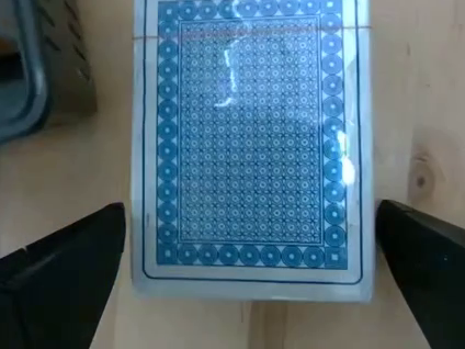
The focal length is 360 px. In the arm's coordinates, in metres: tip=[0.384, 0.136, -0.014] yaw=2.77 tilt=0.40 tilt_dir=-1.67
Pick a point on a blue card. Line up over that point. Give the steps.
Blue card: pixel (252, 191)
Going straight down, the gripper lands at: (255, 217)
Error right in the image ≈ 0.000 m
Error up in the image ≈ 0.009 m
Image right, in the arm's axes = (cos(yaw), sin(yaw)) = (cos(2.77), sin(2.77)) = (-0.932, 0.363)
Image up, in the arm's axes = (-sin(yaw), cos(yaw)) = (-0.363, -0.932)
Move = error right * image right + error up * image up = 0.000 * (-0.932, 0.363) + 0.009 * (-0.363, -0.932) = (-0.003, -0.008) m
Goal = tip + move = (0.384, 0.136) + (-0.003, -0.008) = (0.381, 0.128) m
Length of the move = sqrt((-0.003)^2 + (-0.008)^2) = 0.009 m
Lined up already (within 0.02 m)? 0.009 < 0.02, so yes
